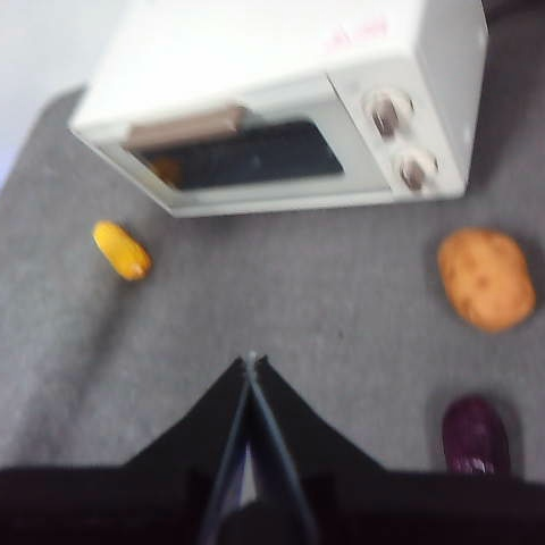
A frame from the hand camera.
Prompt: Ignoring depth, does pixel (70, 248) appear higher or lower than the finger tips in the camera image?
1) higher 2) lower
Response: 1

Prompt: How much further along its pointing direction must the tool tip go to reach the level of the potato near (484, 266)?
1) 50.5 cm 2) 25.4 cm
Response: 2

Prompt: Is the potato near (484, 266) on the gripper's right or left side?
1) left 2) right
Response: 2

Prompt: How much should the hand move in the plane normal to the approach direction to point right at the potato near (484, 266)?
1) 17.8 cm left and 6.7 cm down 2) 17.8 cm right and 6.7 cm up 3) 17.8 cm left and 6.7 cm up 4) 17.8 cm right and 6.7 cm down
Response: 4

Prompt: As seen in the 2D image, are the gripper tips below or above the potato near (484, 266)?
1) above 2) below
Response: 2

